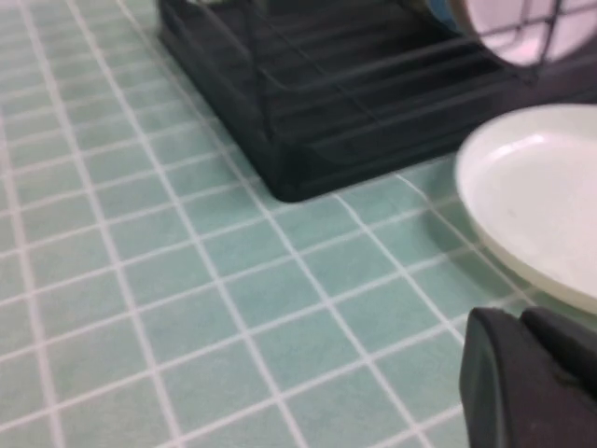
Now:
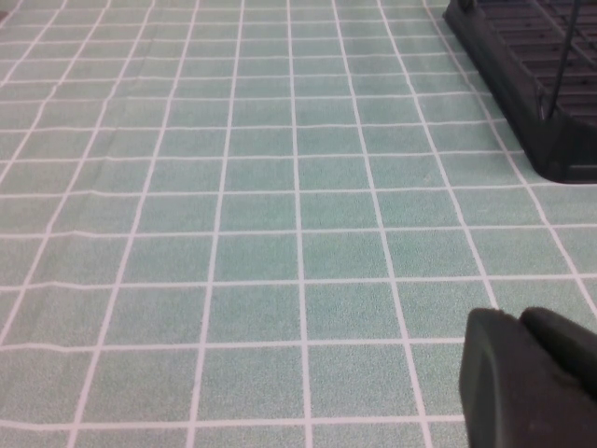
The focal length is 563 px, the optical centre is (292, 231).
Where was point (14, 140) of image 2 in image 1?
out of view
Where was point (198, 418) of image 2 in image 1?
out of view
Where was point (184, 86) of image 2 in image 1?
out of view
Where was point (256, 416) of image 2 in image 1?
out of view
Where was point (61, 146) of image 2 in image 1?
out of view
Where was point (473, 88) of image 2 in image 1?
[200, 115]
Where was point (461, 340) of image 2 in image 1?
[233, 417]
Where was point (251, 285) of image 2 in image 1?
out of view
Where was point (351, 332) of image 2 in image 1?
out of view
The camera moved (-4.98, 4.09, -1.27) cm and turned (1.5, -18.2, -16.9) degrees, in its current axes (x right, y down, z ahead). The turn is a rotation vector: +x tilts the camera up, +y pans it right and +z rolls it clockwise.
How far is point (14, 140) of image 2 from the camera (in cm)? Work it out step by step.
Match in image 1: out of view, so can't triangulate
Estimated depth ~ 43.2 cm
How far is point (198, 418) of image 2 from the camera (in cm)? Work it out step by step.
Match in image 1: out of view, so can't triangulate
Estimated depth ~ 24.2 cm
